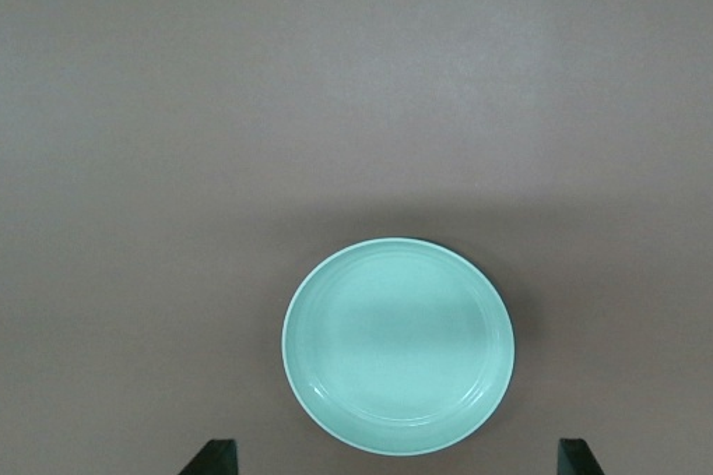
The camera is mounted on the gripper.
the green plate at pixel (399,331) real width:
19.5 cm
